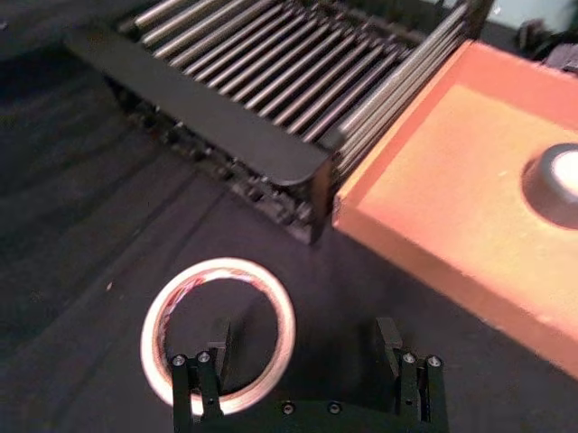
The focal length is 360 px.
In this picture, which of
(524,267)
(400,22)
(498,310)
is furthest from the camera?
(400,22)

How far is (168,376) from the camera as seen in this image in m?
0.206

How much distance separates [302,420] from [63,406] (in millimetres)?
170

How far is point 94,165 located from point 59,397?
0.601 ft

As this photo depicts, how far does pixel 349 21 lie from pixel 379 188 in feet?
0.682

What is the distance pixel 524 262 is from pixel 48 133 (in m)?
0.408

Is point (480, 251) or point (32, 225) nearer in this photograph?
point (480, 251)

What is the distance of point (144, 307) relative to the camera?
236 mm

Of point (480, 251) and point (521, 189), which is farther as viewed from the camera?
point (521, 189)

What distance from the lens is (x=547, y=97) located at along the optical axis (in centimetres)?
29.1

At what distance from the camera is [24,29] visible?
1.374 ft

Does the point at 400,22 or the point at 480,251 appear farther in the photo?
the point at 400,22

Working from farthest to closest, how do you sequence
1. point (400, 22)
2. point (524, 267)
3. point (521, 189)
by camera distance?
1. point (400, 22)
2. point (521, 189)
3. point (524, 267)

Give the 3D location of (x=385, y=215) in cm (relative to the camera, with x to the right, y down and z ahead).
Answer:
(6.9, -0.5, 26.3)

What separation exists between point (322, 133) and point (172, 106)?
13.4 cm

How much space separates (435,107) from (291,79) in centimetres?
13.5

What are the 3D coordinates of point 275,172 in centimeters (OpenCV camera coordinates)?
(-0.8, -2.5, 17.7)

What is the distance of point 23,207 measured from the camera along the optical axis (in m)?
0.284

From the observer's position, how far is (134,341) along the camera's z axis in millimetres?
224

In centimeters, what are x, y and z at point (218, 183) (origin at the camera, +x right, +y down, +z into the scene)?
(-5.9, -3.1, 28.8)

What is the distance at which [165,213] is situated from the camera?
275 mm

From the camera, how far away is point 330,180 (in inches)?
8.51

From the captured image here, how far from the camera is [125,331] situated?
0.748 feet
